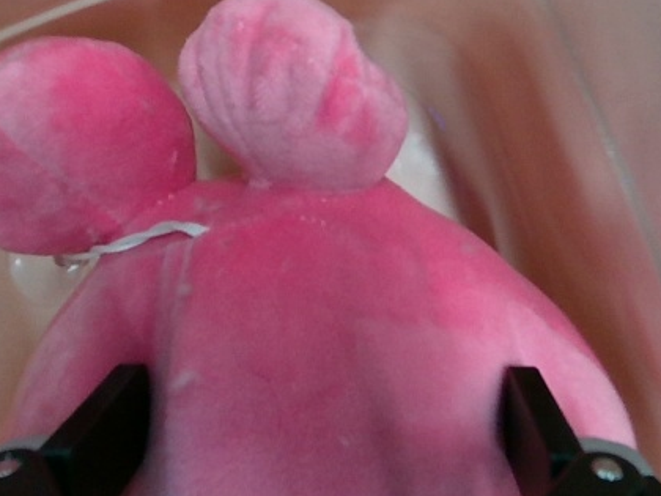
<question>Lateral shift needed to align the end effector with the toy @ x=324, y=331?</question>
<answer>1 millimeter left</answer>
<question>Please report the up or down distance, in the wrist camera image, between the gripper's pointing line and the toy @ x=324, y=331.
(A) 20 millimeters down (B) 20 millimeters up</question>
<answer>B</answer>
